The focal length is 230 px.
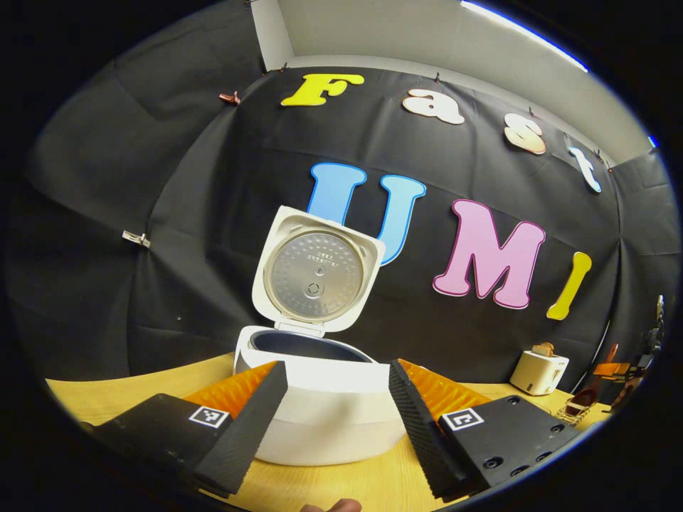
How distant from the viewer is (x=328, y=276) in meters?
0.47

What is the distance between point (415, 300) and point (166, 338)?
0.80 metres

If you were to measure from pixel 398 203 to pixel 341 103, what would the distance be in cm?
52.8

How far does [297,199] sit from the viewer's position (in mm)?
629

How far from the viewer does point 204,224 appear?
65.1 centimetres

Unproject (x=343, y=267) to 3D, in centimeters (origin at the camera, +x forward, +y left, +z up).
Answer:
(47.4, -0.4, -2.6)

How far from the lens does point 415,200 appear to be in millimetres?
585

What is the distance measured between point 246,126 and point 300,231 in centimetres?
64.1

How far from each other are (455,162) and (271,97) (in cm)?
80.0

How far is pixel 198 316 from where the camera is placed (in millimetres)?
621

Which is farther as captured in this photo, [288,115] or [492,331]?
[288,115]

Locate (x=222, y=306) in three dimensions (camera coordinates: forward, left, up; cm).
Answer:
(65.6, 39.1, -18.5)

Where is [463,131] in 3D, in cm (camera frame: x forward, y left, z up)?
(59.9, -42.5, 49.6)

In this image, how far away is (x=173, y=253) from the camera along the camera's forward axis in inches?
23.21

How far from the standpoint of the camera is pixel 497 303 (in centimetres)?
55.6

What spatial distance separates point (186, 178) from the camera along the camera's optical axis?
0.61 m

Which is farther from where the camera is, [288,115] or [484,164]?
[288,115]

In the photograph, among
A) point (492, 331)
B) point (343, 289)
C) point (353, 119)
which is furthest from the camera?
point (353, 119)

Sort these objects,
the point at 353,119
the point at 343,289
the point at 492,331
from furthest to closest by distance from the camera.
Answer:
1. the point at 353,119
2. the point at 492,331
3. the point at 343,289

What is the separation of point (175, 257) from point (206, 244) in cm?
12.1

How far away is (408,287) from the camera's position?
592mm

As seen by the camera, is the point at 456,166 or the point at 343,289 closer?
the point at 343,289

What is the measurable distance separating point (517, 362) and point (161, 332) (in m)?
1.24
